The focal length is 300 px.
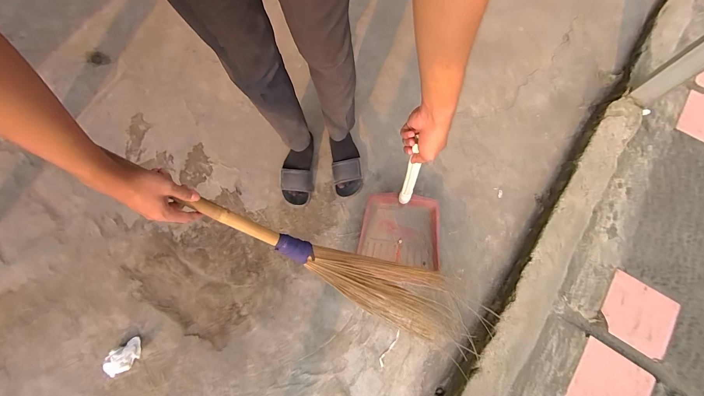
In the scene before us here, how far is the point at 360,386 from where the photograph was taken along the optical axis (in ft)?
2.938

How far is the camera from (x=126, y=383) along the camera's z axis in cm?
90.9

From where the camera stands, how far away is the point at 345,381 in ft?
2.941

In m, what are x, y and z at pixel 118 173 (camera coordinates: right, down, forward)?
(-0.334, -0.035, 0.429)

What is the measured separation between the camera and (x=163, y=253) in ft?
3.295

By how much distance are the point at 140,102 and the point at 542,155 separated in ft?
4.997

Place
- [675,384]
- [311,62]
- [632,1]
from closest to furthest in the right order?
[311,62], [675,384], [632,1]

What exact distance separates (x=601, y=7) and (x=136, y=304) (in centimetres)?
209.6

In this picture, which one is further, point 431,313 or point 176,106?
point 176,106

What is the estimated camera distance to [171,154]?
1.102 m

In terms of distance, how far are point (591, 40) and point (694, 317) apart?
1.036m

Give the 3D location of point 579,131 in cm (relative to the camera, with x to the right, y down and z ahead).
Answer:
(81.6, -24.0, 107.5)

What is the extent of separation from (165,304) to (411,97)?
3.707 feet

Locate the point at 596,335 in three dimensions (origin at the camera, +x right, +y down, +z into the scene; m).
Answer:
(0.742, 0.415, 0.906)

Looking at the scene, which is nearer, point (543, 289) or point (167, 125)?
point (543, 289)

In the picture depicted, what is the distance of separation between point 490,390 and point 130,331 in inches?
42.73

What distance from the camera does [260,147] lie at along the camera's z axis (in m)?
1.090

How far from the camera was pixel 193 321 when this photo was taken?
0.967 m

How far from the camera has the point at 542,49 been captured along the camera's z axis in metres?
1.179

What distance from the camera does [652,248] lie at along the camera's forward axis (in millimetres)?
969

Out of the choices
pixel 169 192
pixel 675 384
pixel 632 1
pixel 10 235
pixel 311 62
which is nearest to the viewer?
pixel 169 192

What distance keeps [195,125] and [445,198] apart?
96.1 centimetres

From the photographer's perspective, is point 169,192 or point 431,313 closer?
point 169,192
